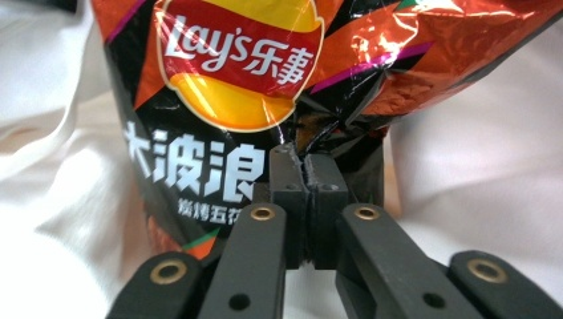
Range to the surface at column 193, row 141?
115 millimetres.
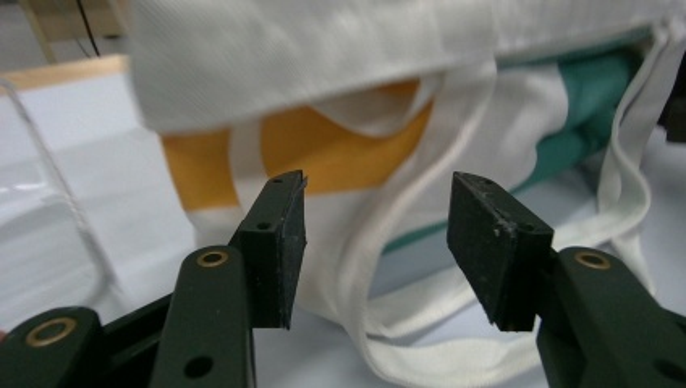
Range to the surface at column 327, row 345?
167 millimetres.
